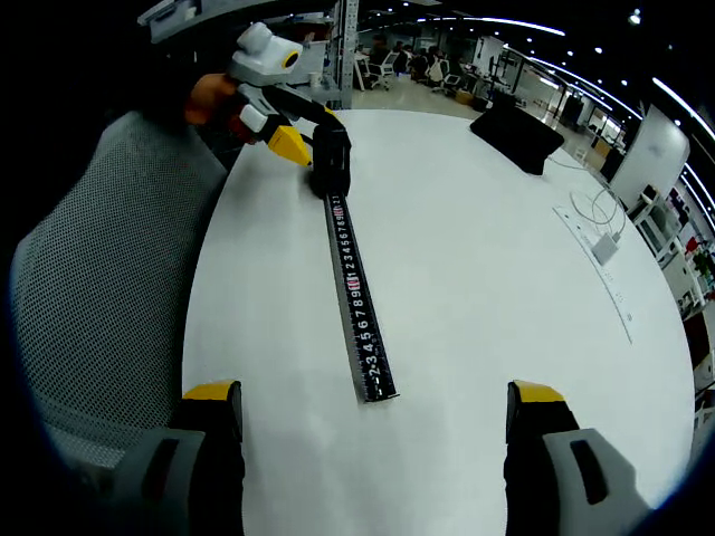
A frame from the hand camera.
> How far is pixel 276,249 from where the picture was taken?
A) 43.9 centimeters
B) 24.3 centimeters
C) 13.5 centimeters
B
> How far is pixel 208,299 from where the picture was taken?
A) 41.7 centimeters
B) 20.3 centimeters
B
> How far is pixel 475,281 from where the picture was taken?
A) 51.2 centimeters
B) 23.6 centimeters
B
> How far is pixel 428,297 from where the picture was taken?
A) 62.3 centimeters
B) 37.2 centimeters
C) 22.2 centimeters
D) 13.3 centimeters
C
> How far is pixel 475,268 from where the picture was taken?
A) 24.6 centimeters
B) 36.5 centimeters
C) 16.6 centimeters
A
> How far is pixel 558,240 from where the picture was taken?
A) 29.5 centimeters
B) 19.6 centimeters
A
